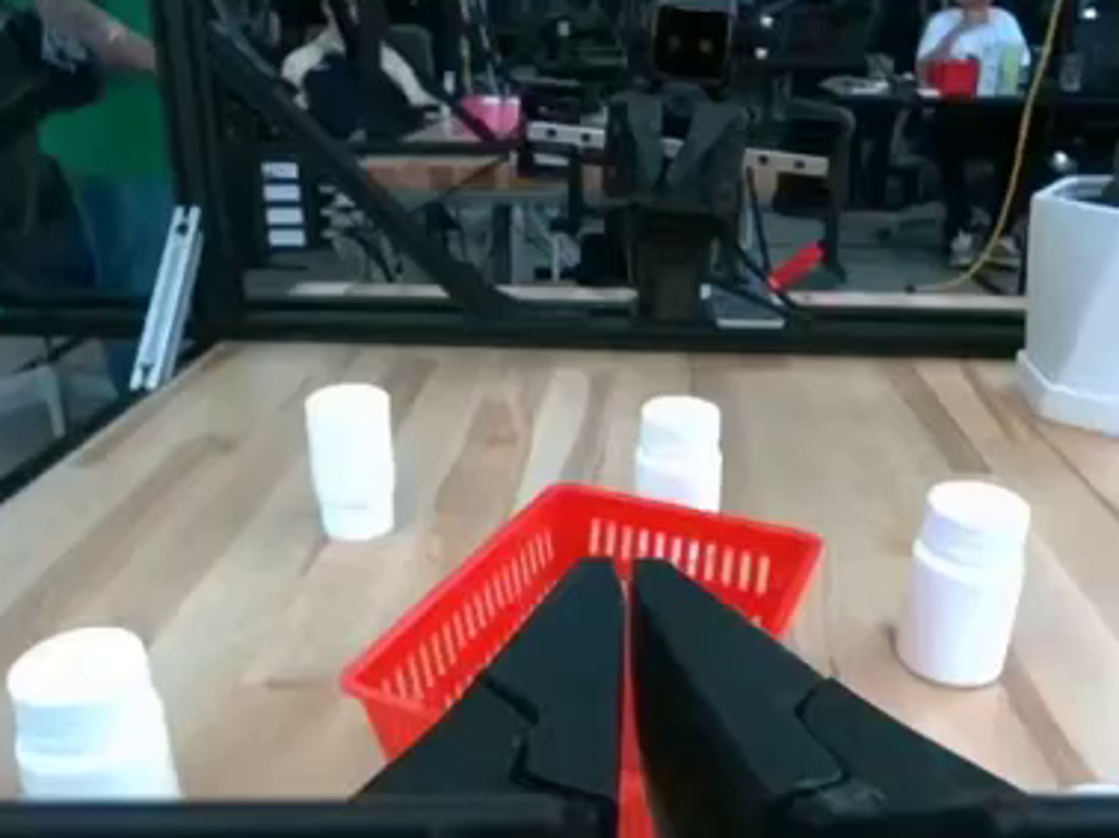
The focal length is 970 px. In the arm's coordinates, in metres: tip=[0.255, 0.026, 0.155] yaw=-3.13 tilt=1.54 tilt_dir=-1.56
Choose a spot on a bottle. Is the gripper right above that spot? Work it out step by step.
Bottle: pixel (87, 703)
Going straight down, the gripper lands: below the image
Gap right in the image ≈ -0.142 m
Gap up in the image ≈ 0.120 m
Image right, in the arm's axes = (cos(yaw), sin(yaw)) = (cos(-3.13), sin(-3.13)) = (-1.000, -0.012)
Image up, in the arm's axes = (-sin(yaw), cos(yaw)) = (0.012, -1.000)
Move = gap right × image right + gap up × image up = -0.142 × (-1.000, -0.012) + 0.120 × (0.012, -1.000) = (0.143, -0.118) m
Target = tip + move = (0.255, 0.026) + (0.143, -0.118) = (0.398, -0.092) m
Distance to move = √(0.143² + (-0.118)²) = 0.185 m
Lined up (within 0.02 m)? 0.185 ≥ 0.02, so no
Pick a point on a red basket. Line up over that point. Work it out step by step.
Red basket: pixel (750, 558)
Going straight down, the gripper lands: below the image
Gap right in the image ≈ 0.056 m
Gap up in the image ≈ 0.215 m
Image right, in the arm's axes = (cos(yaw), sin(yaw)) = (cos(-3.13), sin(-3.13)) = (-1.000, -0.012)
Image up, in the arm's axes = (-sin(yaw), cos(yaw)) = (0.012, -1.000)
Move = gap right × image right + gap up × image up = 0.056 × (-1.000, -0.012) + 0.215 × (0.012, -1.000) = (-0.053, -0.216) m
Target = tip + move = (0.255, 0.026) + (-0.053, -0.216) = (0.202, -0.190) m
Distance to move = √((-0.053)² + (-0.216)²) = 0.222 m
Lined up before moving (within 0.02 m)? 0.222 ≥ 0.02, so no
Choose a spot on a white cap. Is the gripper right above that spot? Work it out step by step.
White cap: pixel (975, 534)
Going straight down, the gripper lands: below the image
Gap right in the image ≈ 0.136 m
Gap up in the image ≈ 0.213 m
Image right, in the arm's axes = (cos(yaw), sin(yaw)) = (cos(-3.13), sin(-3.13)) = (-1.000, -0.012)
Image up, in the arm's axes = (-sin(yaw), cos(yaw)) = (0.012, -1.000)
Move = gap right × image right + gap up × image up = 0.136 × (-1.000, -0.012) + 0.213 × (0.012, -1.000) = (-0.133, -0.215) m
Target = tip + move = (0.255, 0.026) + (-0.133, -0.215) = (0.122, -0.189) m
Distance to move = √((-0.133)² + (-0.215)²) = 0.253 m
Lined up (within 0.02 m)? 0.253 ≥ 0.02, so no
